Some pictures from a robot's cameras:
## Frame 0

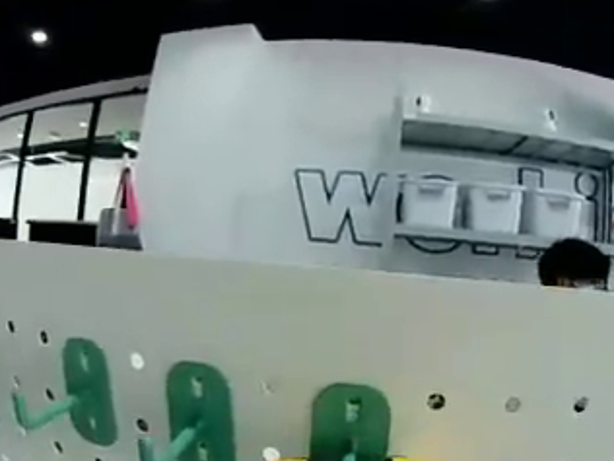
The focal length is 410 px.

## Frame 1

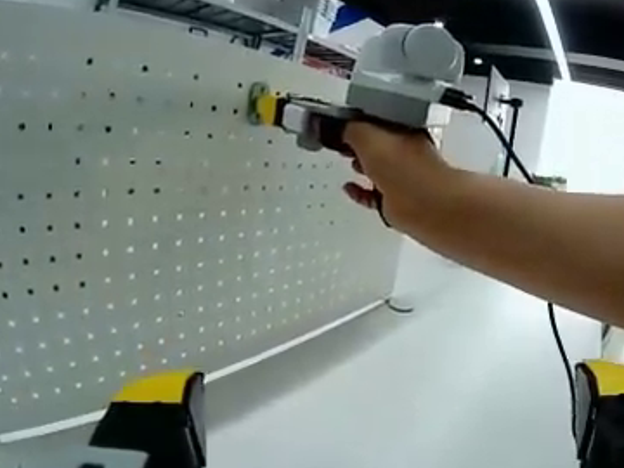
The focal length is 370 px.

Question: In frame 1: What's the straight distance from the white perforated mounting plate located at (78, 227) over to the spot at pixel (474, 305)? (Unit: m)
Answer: Roughly 0.71 m.

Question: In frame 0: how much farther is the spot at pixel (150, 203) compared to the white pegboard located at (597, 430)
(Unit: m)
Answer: Roughly 2.45 m.

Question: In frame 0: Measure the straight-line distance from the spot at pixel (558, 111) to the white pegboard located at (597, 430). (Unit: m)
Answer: Roughly 2.90 m.

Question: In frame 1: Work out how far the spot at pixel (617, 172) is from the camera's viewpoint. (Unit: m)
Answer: Roughly 3.95 m.

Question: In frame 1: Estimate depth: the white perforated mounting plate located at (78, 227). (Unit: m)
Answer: Roughly 0.26 m.

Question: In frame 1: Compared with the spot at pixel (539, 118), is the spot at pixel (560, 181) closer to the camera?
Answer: Yes.

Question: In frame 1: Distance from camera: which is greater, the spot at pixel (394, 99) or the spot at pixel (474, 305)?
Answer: The spot at pixel (474, 305).

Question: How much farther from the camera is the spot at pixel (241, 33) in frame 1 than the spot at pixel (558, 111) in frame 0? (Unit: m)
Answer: 0.44 m.

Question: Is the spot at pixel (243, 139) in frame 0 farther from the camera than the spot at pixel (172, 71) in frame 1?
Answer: Yes.

